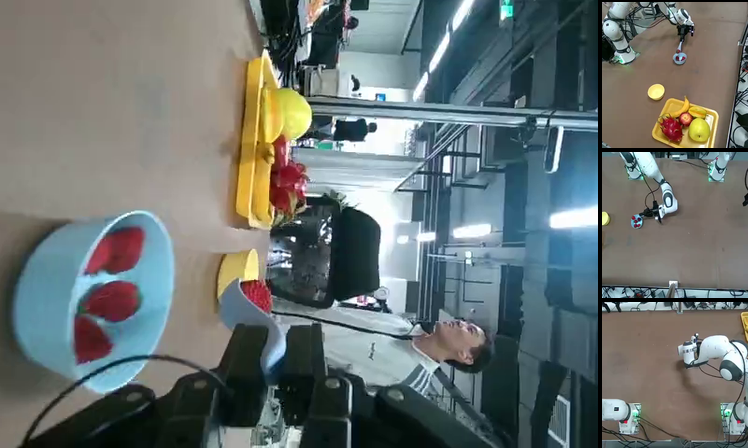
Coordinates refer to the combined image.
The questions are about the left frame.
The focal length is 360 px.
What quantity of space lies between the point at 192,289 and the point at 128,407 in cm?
40.6

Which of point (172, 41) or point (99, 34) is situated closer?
point (99, 34)

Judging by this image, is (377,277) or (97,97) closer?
(97,97)

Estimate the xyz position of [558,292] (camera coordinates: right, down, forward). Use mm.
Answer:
(2669, 673, 3715)

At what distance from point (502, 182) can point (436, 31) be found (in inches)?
105.63

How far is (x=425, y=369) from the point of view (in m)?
1.34

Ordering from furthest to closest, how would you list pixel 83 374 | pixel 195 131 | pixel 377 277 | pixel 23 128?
pixel 377 277 > pixel 195 131 > pixel 83 374 > pixel 23 128

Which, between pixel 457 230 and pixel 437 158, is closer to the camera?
pixel 457 230

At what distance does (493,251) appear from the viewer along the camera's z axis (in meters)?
5.83

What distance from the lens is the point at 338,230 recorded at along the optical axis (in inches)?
63.80

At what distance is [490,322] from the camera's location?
580.9cm

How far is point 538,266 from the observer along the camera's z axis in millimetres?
4042

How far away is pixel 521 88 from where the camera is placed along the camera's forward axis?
180.72 inches

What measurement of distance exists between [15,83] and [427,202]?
703.7cm

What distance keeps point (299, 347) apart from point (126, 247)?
0.18 m

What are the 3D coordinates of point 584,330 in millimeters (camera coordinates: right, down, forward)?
(2664, 964, 3378)

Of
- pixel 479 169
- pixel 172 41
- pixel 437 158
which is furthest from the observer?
pixel 437 158

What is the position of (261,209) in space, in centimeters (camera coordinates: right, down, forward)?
(-8.3, -3.8, 74.4)

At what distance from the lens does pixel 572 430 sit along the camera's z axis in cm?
359.7

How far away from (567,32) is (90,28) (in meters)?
4.87

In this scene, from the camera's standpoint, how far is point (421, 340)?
1372 millimetres

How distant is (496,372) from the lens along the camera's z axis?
514.3 cm

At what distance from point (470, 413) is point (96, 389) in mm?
6535
